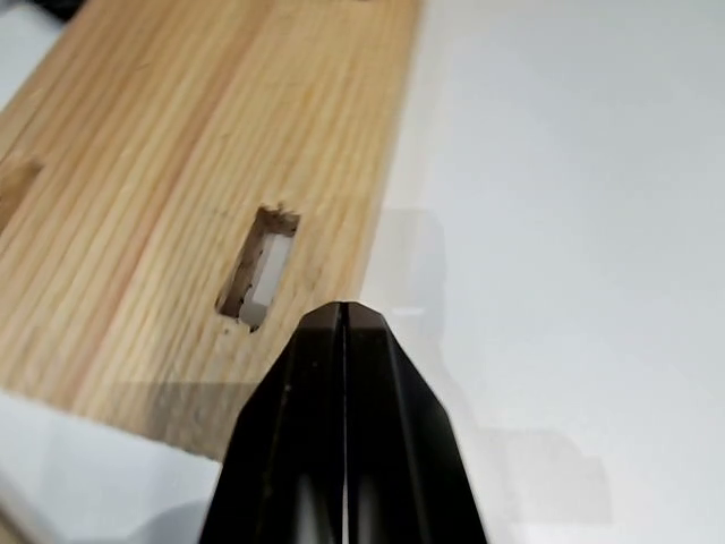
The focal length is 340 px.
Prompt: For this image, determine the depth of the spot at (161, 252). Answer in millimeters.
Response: The depth is 110 mm.

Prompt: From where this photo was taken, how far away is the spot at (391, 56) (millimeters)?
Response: Around 138 mm.

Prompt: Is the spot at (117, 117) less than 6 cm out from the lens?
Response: no

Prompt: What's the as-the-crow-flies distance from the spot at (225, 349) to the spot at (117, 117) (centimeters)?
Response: 10.0 cm or so.

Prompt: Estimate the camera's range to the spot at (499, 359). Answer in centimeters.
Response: It's 12.3 cm away.

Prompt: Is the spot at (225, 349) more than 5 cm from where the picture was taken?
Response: yes

